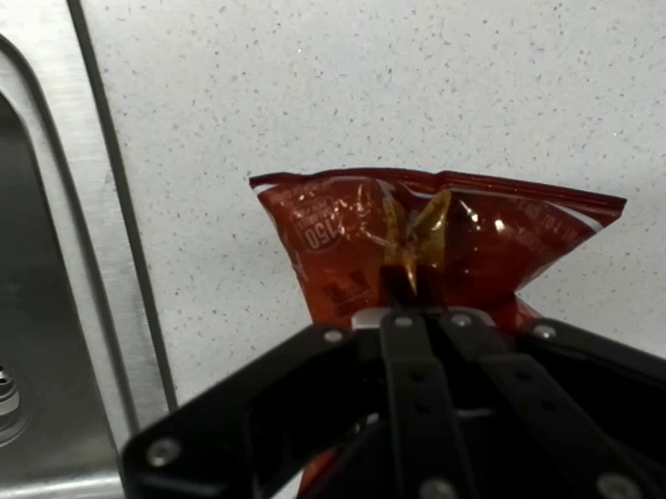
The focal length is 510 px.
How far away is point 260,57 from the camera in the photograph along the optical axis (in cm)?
29.6

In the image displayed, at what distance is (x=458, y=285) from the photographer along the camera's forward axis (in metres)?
0.166

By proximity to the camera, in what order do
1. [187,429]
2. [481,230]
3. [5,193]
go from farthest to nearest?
[5,193], [481,230], [187,429]

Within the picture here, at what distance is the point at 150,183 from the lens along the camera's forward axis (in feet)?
1.008

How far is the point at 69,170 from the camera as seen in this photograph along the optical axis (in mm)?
296

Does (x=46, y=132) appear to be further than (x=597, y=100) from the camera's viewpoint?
No

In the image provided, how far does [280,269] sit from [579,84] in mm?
221

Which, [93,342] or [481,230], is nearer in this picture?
[481,230]

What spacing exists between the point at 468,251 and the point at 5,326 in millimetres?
443

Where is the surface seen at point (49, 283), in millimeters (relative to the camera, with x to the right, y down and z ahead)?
(-249, 30, 437)

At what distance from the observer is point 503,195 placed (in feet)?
0.540

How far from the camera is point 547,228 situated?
16.3 cm

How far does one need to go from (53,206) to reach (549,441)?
308 mm

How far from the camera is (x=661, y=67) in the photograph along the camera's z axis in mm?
328

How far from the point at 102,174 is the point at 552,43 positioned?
28.3 cm

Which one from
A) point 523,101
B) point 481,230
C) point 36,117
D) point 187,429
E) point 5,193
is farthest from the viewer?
point 5,193

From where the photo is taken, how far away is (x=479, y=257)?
6.47 inches

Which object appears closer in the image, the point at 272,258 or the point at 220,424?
the point at 220,424

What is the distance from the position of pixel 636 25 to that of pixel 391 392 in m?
0.327

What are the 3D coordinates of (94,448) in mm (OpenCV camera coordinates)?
(-233, 195, 488)

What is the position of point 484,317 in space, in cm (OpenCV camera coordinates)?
(4.0, 1.8, 13.6)

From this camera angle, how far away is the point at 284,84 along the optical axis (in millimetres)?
302

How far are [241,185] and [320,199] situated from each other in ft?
0.508
